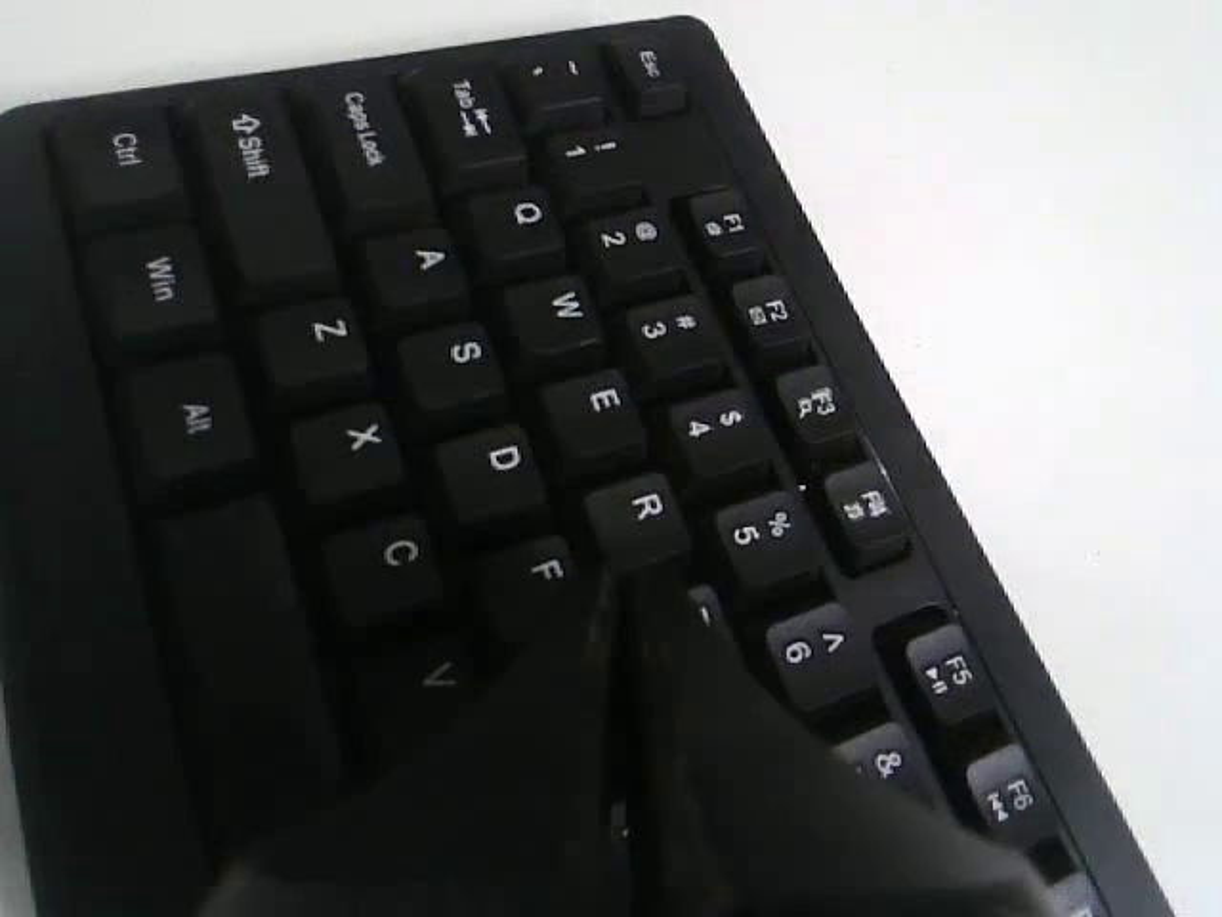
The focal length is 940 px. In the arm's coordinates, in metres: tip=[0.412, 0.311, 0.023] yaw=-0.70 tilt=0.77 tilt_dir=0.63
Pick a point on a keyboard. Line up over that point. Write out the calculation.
Keyboard: at (392, 344)
Spot straight below the gripper: (594, 697)
Offset right in the image ≈ -0.033 m
Offset up in the image ≈ 0.053 m
Image right, in the arm's axes = (cos(yaw), sin(yaw)) = (cos(-0.70), sin(-0.70)) = (0.765, -0.644)
Image up, in the arm's axes = (-sin(yaw), cos(yaw)) = (0.644, 0.765)
Move = offset right · image right + offset up · image up = -0.033 · (0.765, -0.644) + 0.053 · (0.644, 0.765) = (0.009, 0.062) m
New position = tip + move = (0.412, 0.311) + (0.009, 0.062) = (0.421, 0.373) m
Distance to move = √(0.009² + 0.062²) = 0.063 m
Lined up already (within 0.02 m)? 0.063 ≥ 0.02, so no
